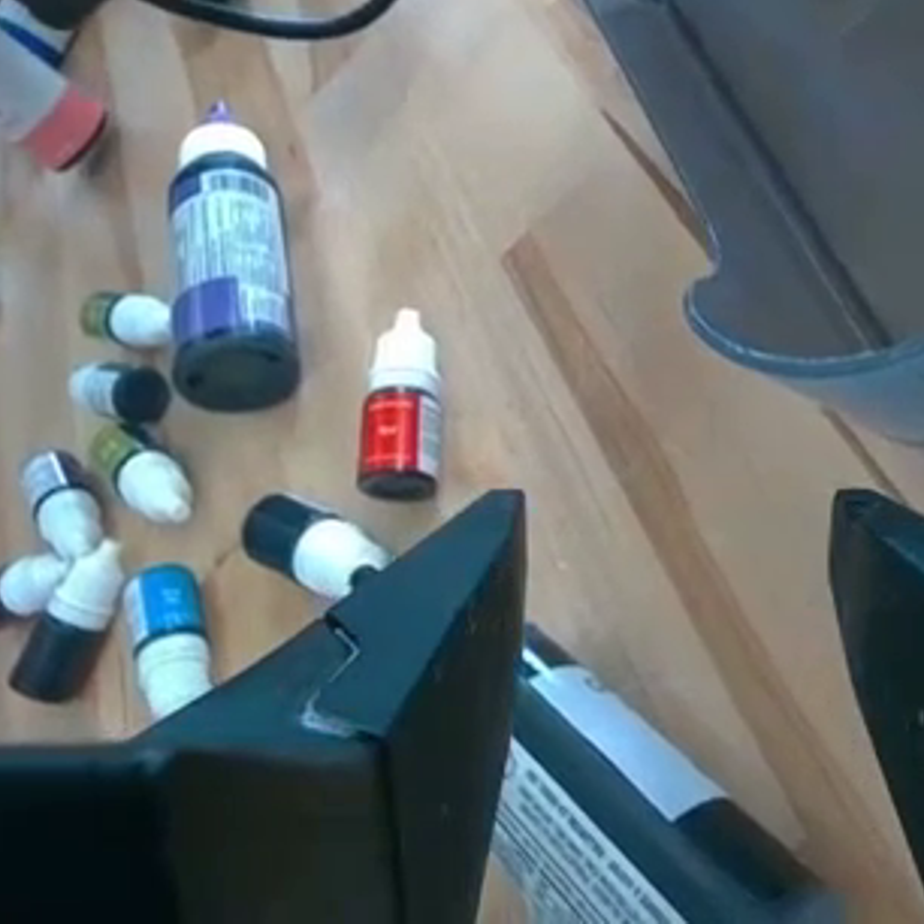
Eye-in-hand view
the bottle located at (237, 354) breadth: 3 centimeters
the bottle located at (237, 354) depth (from camera): 27 centimeters
